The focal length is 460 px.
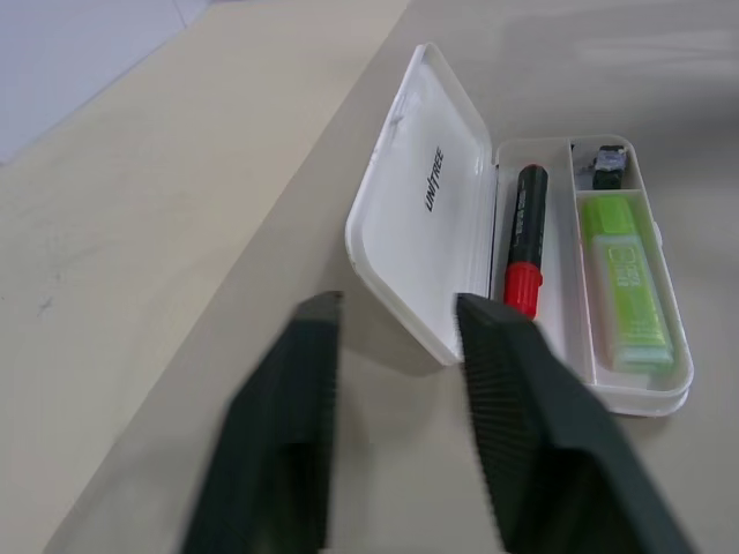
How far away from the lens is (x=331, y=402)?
0.079m

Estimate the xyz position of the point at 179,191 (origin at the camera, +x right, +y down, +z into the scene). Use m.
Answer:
(-0.164, -0.075, 0.390)

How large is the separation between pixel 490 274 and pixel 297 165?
0.668 ft

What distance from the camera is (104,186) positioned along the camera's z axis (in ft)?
1.394

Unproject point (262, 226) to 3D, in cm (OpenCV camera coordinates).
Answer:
(-7.9, -3.8, 33.3)

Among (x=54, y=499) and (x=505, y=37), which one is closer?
(x=54, y=499)

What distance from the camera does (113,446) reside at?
23.2 centimetres

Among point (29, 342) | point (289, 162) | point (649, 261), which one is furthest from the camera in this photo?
point (289, 162)

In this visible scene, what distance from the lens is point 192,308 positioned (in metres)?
0.290

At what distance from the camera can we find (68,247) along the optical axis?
1.209ft

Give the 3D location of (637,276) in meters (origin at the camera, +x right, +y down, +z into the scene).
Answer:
(0.134, -0.001, 0.226)

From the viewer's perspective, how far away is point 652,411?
184 millimetres

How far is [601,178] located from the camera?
28.0cm

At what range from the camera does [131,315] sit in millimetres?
298

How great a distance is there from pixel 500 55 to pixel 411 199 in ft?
1.007

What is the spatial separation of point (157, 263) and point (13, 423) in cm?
12.9

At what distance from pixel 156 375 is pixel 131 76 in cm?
53.7

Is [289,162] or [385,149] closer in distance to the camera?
[385,149]

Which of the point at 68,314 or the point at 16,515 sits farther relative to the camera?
the point at 68,314

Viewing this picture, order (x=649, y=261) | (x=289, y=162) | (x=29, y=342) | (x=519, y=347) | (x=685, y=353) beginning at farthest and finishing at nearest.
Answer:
1. (x=289, y=162)
2. (x=29, y=342)
3. (x=649, y=261)
4. (x=685, y=353)
5. (x=519, y=347)

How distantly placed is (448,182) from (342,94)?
24.5 centimetres

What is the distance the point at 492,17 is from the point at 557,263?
383 millimetres

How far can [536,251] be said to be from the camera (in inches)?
9.60
